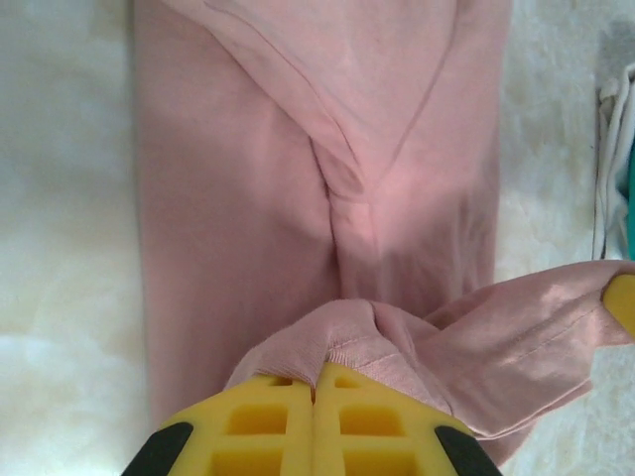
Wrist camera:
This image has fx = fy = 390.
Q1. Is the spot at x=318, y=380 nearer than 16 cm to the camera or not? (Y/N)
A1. Y

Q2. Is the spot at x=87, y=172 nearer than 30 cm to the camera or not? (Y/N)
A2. Y

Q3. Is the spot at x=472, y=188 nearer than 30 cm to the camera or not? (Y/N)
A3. Y

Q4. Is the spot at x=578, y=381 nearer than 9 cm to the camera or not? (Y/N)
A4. N

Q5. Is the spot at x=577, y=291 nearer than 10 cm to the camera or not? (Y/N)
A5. N

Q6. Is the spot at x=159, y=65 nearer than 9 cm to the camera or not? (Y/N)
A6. N

